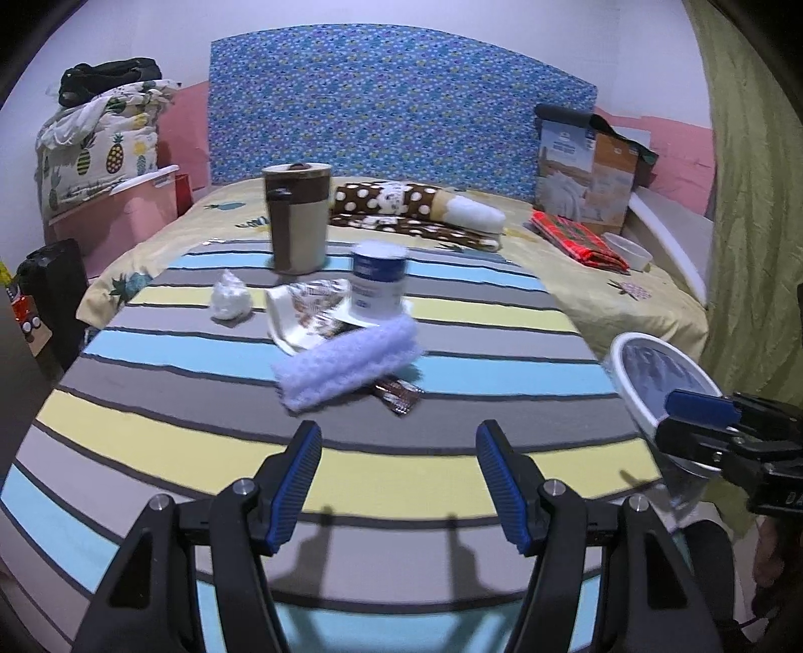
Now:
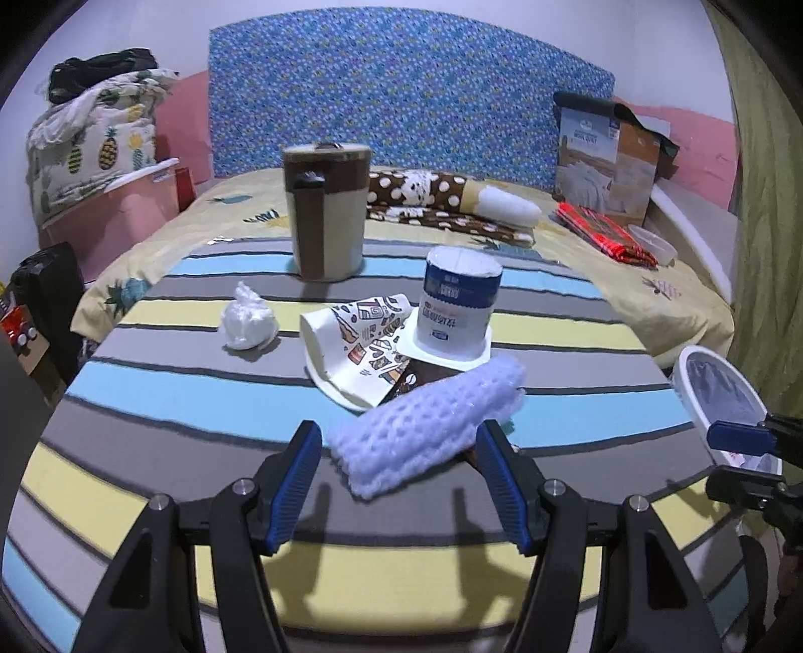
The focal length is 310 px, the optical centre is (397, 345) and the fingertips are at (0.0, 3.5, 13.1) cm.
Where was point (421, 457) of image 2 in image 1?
[334, 382]
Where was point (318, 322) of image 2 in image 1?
[277, 295]
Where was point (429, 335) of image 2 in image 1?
[354, 304]
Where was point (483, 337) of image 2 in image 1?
[396, 306]
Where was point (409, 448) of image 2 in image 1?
[323, 373]
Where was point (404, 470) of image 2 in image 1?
[322, 391]
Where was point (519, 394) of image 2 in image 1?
[416, 344]
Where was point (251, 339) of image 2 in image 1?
[231, 311]
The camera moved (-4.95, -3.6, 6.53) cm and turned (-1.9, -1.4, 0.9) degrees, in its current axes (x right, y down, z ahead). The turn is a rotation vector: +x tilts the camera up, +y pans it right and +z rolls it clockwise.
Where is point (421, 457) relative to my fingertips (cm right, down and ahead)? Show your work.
Match in image 1: (334, 382)
Lens distortion: small
Without the rotation = (334, 382) rotated by (1.9, 1.4, -0.9) degrees = (343, 372)
Parallax in y = 372 - 457 = -85 px
Pixels from centre = 372 - 345 = 27 px
Depth = (focal length * move down - pixels from centre * move ahead) / parallax = (310 * (-3.6) - 27 * 6.53) / (-85) = (-1116 - 176.31) / (-85) = -1292.31 / (-85) = 15.2 cm
Right of the camera ≈ 1.2 cm
Down from the camera ≈ 5.8 cm
Offset = (right, down, depth) - fingertips = (1.2, 5.8, 15.2) - (0.0, 3.5, 13.1) = (1.2, 2.3, 2.1) cm
Between the fingers? no
